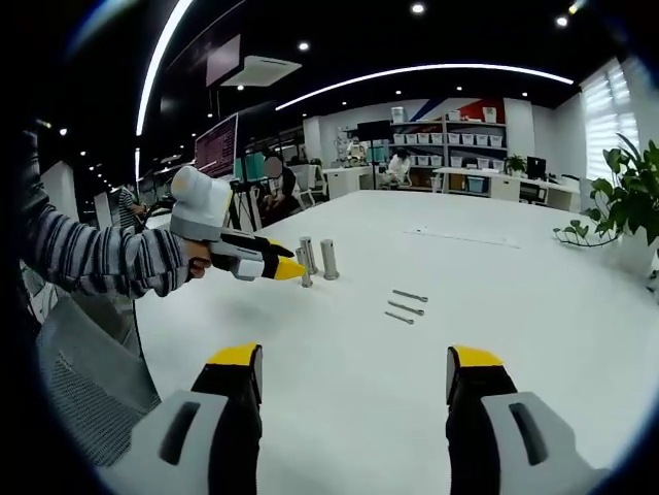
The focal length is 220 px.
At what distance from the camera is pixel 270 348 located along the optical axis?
0.735 feet

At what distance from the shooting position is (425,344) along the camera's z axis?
0.677ft

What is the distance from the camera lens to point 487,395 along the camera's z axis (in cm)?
7.5

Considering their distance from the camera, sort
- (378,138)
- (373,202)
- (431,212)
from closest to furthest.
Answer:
(431,212), (373,202), (378,138)

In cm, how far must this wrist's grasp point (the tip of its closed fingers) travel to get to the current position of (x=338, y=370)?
8.5

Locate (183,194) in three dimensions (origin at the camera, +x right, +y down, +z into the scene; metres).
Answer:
(-0.156, -0.057, 0.167)

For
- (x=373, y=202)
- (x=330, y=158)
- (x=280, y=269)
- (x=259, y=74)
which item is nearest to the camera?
(x=280, y=269)

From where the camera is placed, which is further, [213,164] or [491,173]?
[491,173]

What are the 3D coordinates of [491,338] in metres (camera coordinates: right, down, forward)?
(0.167, 0.097, 0.190)

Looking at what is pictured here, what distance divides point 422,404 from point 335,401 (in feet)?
0.249

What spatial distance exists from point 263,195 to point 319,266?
2.333 metres

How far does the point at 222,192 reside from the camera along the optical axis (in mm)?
206

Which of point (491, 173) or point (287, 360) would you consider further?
point (491, 173)

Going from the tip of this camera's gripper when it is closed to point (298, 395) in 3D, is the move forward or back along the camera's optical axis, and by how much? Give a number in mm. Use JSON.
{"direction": "forward", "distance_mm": 40}

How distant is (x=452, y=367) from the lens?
0.381 feet

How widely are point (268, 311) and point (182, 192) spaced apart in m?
0.194

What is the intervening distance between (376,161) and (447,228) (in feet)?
12.355

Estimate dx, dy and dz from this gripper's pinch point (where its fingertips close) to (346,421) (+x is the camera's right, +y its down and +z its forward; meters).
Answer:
(-0.001, 0.076, 0.014)

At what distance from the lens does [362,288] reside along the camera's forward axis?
0.322 meters

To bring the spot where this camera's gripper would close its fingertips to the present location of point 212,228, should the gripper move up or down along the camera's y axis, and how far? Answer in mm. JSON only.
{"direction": "up", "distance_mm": 87}

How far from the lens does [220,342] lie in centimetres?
23.0

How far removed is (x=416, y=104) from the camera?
439.2 cm

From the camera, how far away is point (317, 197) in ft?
12.743

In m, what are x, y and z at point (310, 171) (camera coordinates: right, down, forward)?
(-0.502, -1.252, 3.210)

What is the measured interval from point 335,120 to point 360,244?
20.973ft

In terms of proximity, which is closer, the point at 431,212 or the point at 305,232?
the point at 305,232

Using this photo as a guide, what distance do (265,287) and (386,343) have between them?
0.225 metres
